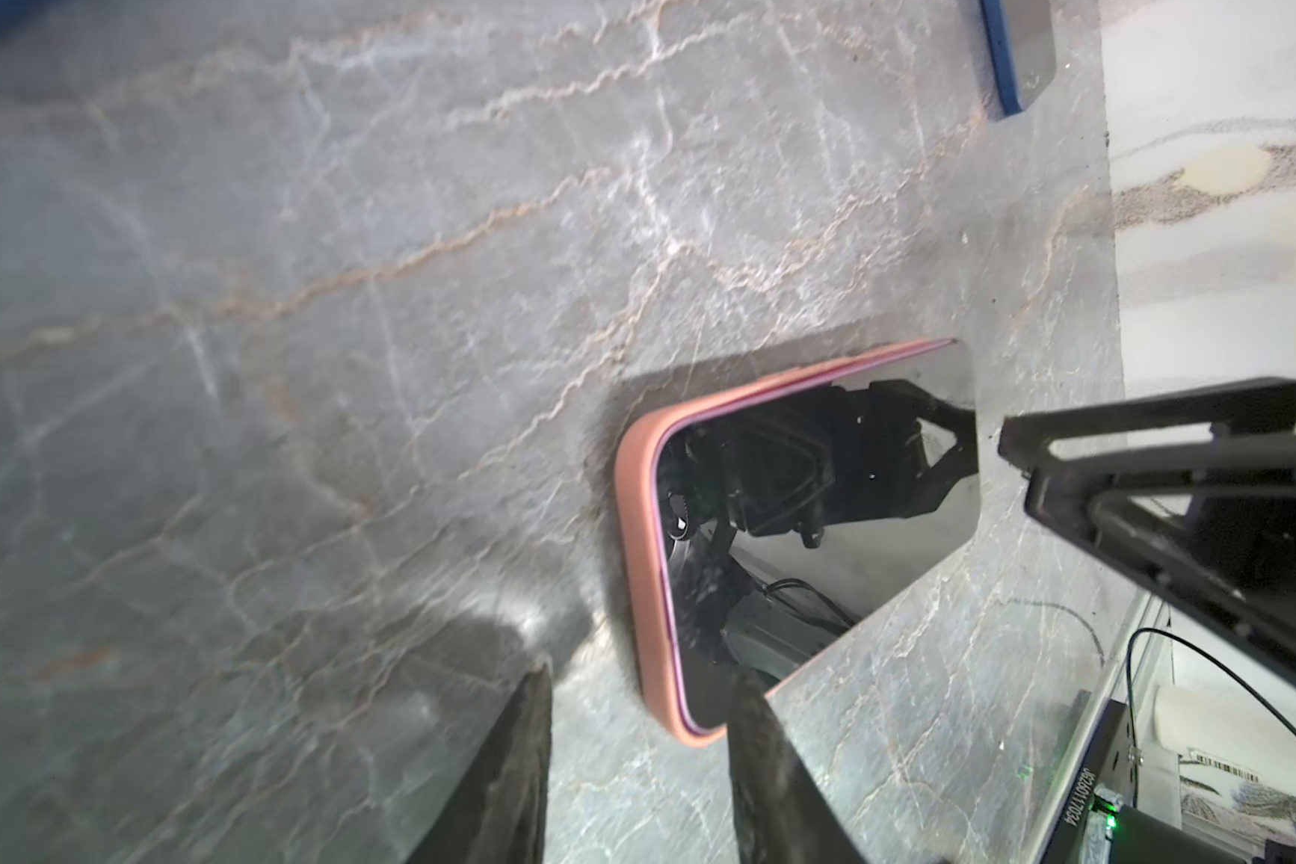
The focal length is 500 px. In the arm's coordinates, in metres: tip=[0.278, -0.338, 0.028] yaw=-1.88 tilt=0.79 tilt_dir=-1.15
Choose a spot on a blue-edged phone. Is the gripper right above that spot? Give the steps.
Blue-edged phone: pixel (1015, 65)
Spot straight below the gripper: (582, 661)
Offset right in the image ~ 0.234 m
Offset up in the image ~ 0.212 m
Image right, in the arm's axes = (cos(yaw), sin(yaw)) = (cos(-1.88), sin(-1.88)) = (-0.304, -0.953)
Image up, in the arm's axes = (-sin(yaw), cos(yaw)) = (0.953, -0.304)
Move = offset right * image right + offset up * image up = 0.234 * (-0.304, -0.953) + 0.212 * (0.953, -0.304) = (0.131, -0.287) m
Goal = tip + move = (0.278, -0.338) + (0.131, -0.287) = (0.409, -0.625) m
Distance to move = sqrt(0.131**2 + (-0.287)**2) = 0.315 m
Lined up (within 0.02 m)? 0.315 >= 0.02, so no
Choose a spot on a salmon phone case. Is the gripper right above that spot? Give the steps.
Salmon phone case: pixel (656, 426)
Spot straight below the gripper: (582, 661)
Offset right in the image ~ 0.011 m
Offset up in the image ~ 0.048 m
Image right, in the arm's axes = (cos(yaw), sin(yaw)) = (cos(-1.88), sin(-1.88)) = (-0.304, -0.953)
Image up, in the arm's axes = (-sin(yaw), cos(yaw)) = (0.953, -0.304)
Move = offset right * image right + offset up * image up = 0.011 * (-0.304, -0.953) + 0.048 * (0.953, -0.304) = (0.042, -0.025) m
Goal = tip + move = (0.278, -0.338) + (0.042, -0.025) = (0.320, -0.363) m
Distance to move = sqrt(0.042**2 + (-0.025)**2) = 0.049 m
Lined up (within 0.02 m)? 0.049 >= 0.02, so no
